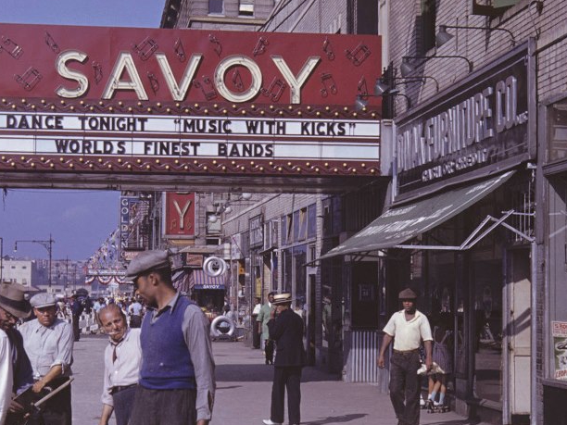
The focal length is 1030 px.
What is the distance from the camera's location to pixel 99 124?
19.0 meters

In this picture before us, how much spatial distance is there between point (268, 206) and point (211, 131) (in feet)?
54.3

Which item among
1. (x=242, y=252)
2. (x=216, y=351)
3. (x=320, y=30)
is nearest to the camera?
(x=320, y=30)

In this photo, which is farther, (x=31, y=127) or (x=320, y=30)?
(x=320, y=30)

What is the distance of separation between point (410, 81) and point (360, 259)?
15.0ft

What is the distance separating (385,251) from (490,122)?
6001mm

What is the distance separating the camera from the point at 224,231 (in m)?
49.4

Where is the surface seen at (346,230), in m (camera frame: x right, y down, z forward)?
(1.47, 0.41, 24.03)

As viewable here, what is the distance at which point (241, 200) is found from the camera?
137 ft

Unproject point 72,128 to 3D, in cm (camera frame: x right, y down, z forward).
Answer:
(-383, -153, 1886)

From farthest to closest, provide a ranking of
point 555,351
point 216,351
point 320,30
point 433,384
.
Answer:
1. point 216,351
2. point 320,30
3. point 433,384
4. point 555,351

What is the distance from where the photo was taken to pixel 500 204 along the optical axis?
15162 millimetres

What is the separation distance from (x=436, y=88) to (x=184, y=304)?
39.1 feet

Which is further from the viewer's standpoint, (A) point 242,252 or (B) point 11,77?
(A) point 242,252

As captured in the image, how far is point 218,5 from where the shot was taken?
65.6 m

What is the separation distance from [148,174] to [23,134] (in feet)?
7.73

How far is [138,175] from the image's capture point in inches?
756

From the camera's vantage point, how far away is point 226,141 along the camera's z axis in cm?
1925

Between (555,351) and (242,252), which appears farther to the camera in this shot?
(242,252)

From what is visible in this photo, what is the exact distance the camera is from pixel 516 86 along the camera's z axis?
46.3 feet

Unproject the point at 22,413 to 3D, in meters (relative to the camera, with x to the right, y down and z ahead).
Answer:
(-2.08, 1.60, 8.21)

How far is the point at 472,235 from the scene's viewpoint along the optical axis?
13950mm

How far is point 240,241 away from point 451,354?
26.3 meters
